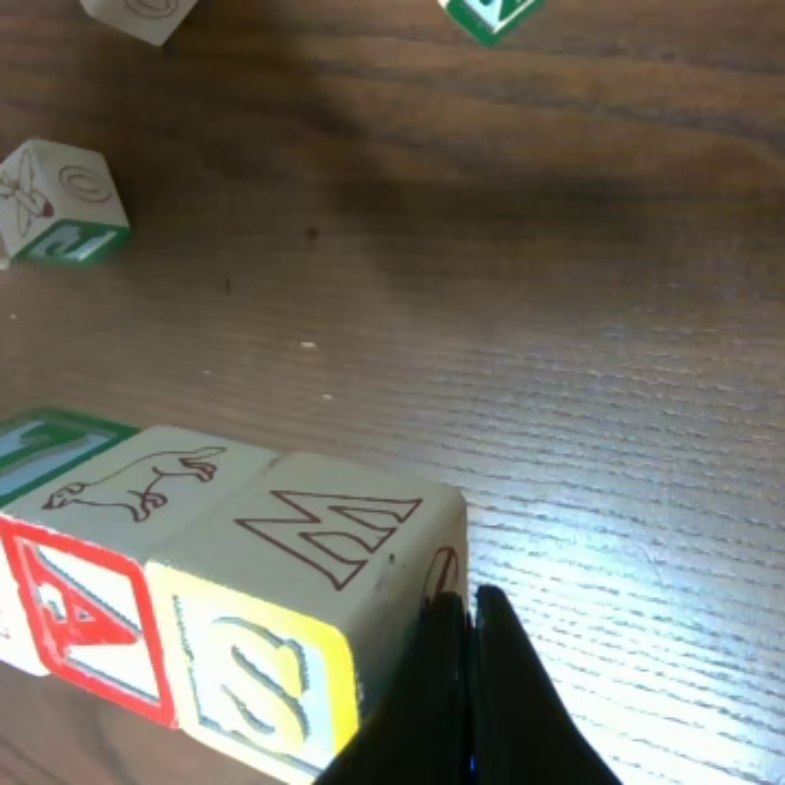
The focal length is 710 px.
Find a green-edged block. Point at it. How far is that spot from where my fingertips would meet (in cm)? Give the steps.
Where the fingertips would meet: pixel (450, 649), depth ≈ 9.5 cm
Green-edged block: pixel (73, 243), depth ≈ 24.6 cm
Forward = object depth - fingertip depth = 24.6 - 9.5 = 15.1 cm
Right of the fingertips ≈ -13.2 cm
Down from the fingertips ≈ -8.6 cm
Distance = sqrt(forward^2 + right^2 + down^2) = sqrt(15.1^2 + (-13.2)^2 + (-8.6)^2) = 21.8 cm
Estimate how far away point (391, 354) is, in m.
0.215
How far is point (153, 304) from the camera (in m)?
0.253
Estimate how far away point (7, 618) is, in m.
0.105
